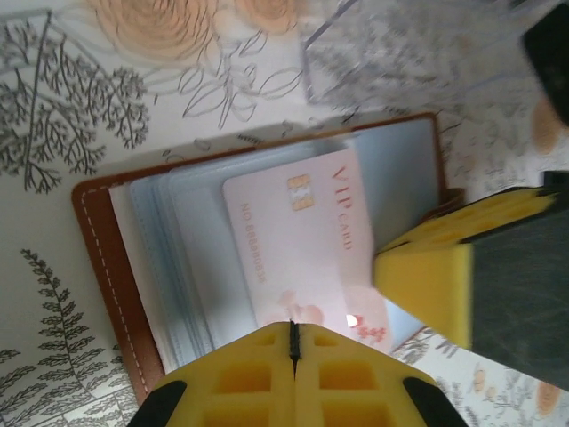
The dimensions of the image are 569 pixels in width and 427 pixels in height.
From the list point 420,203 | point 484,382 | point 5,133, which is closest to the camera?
point 5,133

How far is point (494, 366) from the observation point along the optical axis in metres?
0.22

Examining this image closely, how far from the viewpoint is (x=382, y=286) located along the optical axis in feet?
0.44

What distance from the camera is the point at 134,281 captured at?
0.337 feet

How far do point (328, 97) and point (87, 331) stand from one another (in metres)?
0.12

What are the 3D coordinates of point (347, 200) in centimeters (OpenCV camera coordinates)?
(2.3, -0.5, 13.2)

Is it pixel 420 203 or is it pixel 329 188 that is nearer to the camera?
pixel 329 188

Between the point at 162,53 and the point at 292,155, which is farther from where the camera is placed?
the point at 292,155

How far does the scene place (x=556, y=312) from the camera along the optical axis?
0.10 m

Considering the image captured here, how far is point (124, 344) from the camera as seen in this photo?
0.10 meters

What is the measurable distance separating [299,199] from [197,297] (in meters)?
0.05

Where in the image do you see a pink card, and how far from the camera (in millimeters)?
(302, 240), 122 millimeters

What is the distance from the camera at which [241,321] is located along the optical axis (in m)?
0.11

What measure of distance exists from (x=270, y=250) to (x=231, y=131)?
0.142ft

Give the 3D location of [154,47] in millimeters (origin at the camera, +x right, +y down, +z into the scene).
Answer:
(-41, -51, 105)

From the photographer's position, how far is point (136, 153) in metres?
0.10

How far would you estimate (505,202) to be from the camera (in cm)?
13.1

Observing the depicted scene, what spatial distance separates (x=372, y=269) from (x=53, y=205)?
0.11 m
